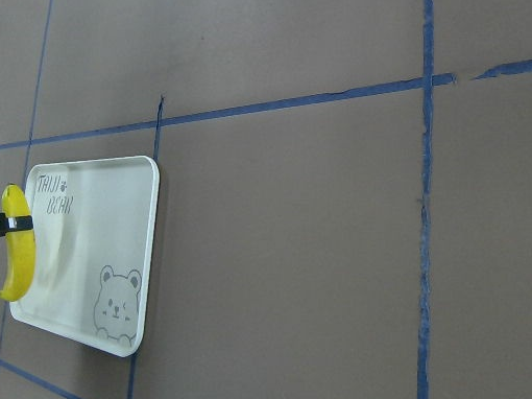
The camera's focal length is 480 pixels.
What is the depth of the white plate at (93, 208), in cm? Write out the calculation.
True span ~ 26.8 cm
Opposite edges: (74, 338), (94, 160)
Span in the image = sqrt((94 - 74)**2 + (338 - 160)**2) = 179 px
Distance from the camera = focal length * true span / span in the image = 480 * 26.8 / 179 = 71.9 cm
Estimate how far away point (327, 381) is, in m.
0.454
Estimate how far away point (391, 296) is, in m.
0.430
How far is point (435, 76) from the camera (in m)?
0.439
